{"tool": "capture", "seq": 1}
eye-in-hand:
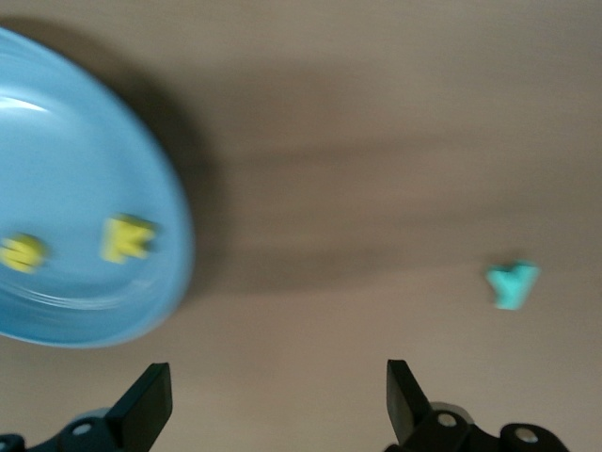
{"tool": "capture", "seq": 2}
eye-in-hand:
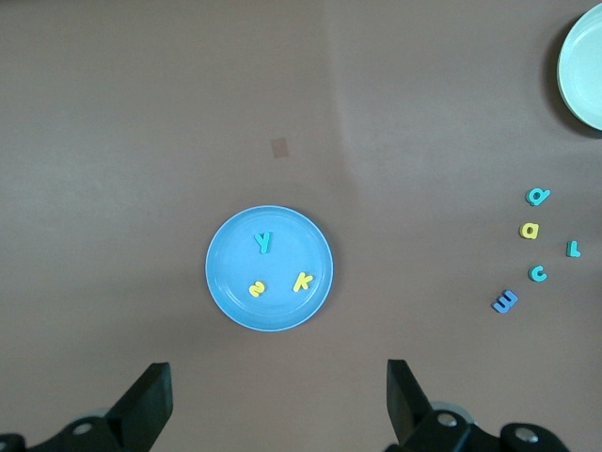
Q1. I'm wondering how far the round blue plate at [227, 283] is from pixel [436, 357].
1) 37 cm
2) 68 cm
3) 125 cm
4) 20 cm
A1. 1)

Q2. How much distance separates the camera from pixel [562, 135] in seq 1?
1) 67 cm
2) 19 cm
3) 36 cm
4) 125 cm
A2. 2)

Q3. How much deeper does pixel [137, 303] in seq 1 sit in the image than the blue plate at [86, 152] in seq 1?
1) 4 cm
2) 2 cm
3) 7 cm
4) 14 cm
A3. 1)

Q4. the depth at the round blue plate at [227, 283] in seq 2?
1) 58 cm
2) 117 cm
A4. 1)

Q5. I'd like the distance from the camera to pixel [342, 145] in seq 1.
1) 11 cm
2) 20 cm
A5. 2)

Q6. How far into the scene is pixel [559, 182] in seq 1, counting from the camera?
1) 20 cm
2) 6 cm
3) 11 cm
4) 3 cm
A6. 1)

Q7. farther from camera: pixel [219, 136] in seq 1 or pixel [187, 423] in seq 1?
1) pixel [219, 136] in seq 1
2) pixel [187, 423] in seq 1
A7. 2)

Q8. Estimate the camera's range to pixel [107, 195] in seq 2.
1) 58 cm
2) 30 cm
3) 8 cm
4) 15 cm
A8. 1)

